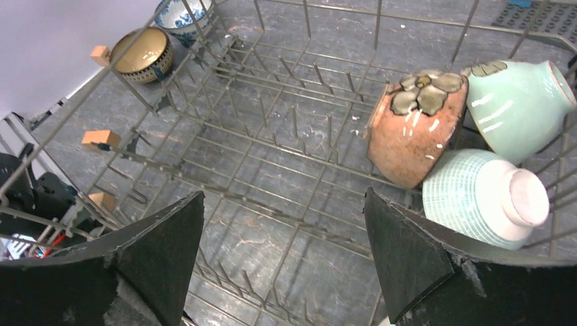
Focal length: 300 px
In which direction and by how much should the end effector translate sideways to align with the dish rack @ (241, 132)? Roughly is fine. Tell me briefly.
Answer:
Roughly 7 centimeters to the left for the dish rack @ (241, 132).
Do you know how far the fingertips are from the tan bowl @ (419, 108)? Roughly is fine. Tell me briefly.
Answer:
The tan bowl @ (419, 108) is 18 centimeters away.
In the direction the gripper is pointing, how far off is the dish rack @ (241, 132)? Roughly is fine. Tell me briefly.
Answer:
25 centimeters more.
